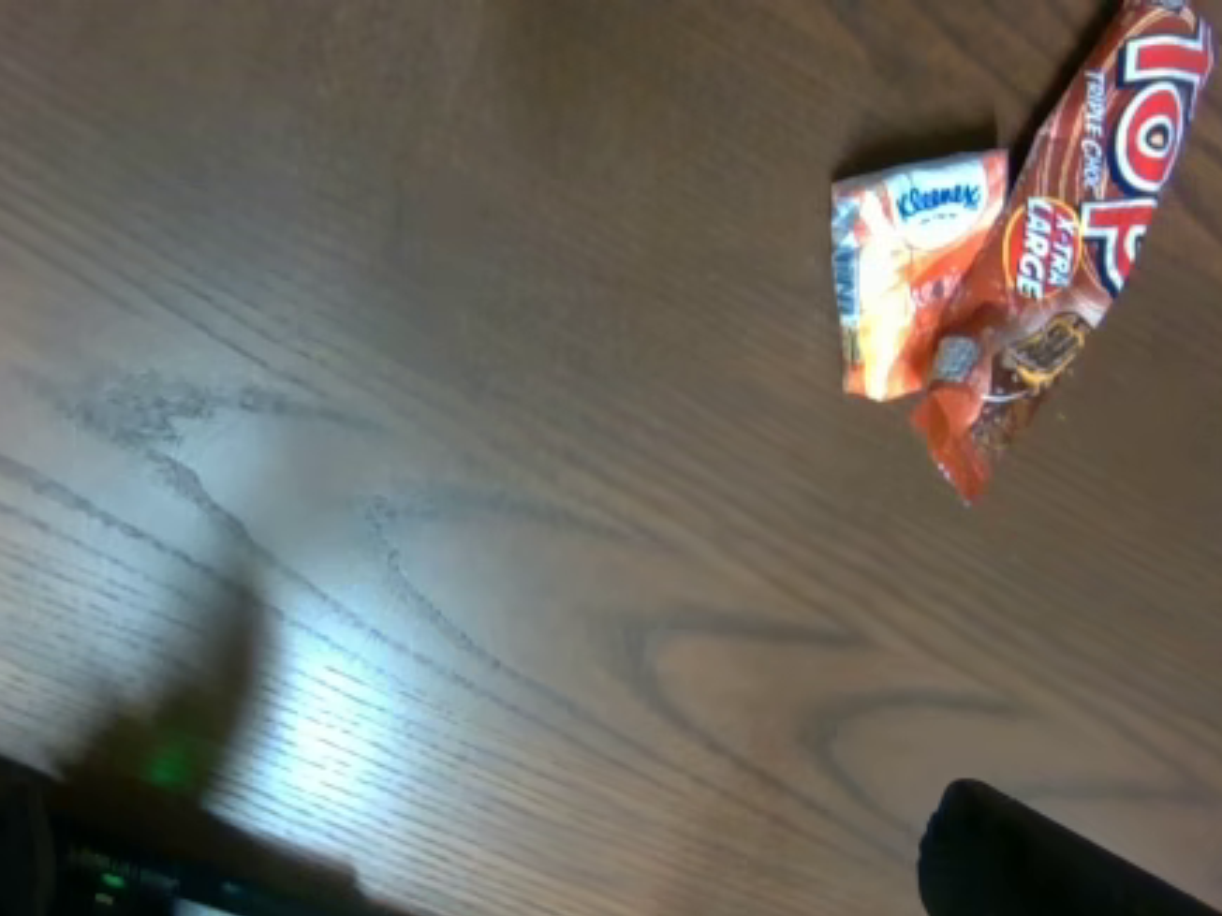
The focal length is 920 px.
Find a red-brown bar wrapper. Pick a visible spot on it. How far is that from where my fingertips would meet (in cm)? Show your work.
Where the fingertips would meet: at (474, 830), depth ~ 9.5 cm
Red-brown bar wrapper: at (1043, 285), depth ~ 29.6 cm
Ahead = object depth - fingertip depth = 29.6 - 9.5 = 20.1 cm
Right of the fingertips ~ 18.4 cm
Down from the fingertips ~ -10.6 cm
Total distance = sqrt(ahead**2 + right**2 + down**2) = sqrt(20.1**2 + 18.4**2 + (-10.6)**2) = 29.2 cm
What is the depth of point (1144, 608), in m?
0.382
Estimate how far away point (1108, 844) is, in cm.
42.1
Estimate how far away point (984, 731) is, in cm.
39.6
